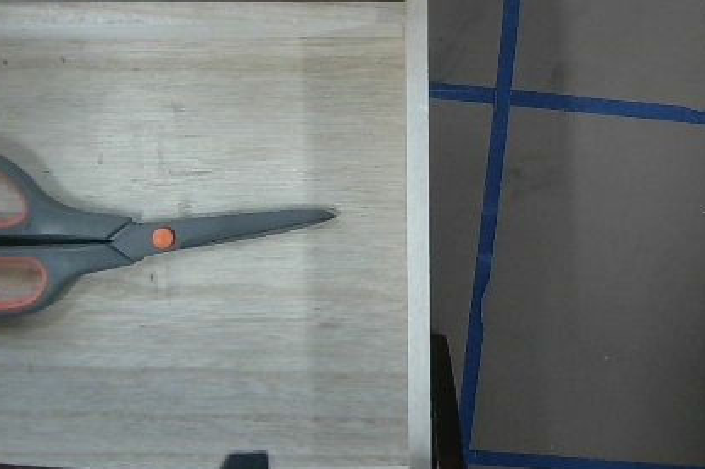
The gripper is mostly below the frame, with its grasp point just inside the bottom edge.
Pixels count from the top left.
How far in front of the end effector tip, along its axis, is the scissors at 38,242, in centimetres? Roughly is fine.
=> 21 centimetres
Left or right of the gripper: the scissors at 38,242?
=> left
